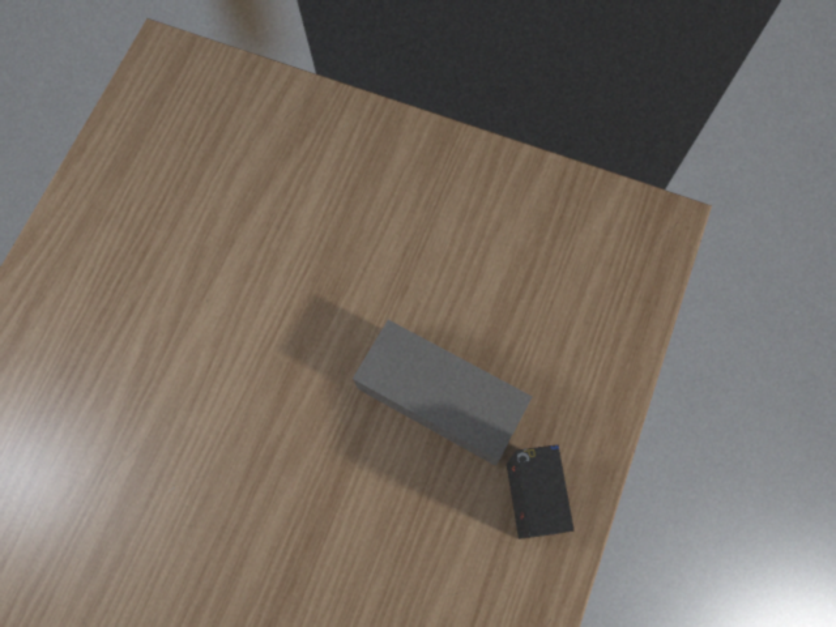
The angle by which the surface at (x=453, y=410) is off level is 0 deg.
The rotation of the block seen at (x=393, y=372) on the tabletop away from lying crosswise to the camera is 29 deg.
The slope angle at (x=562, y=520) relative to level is 0 deg.
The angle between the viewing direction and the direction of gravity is 17 deg.
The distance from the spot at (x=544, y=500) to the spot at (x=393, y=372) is 0.15 m.
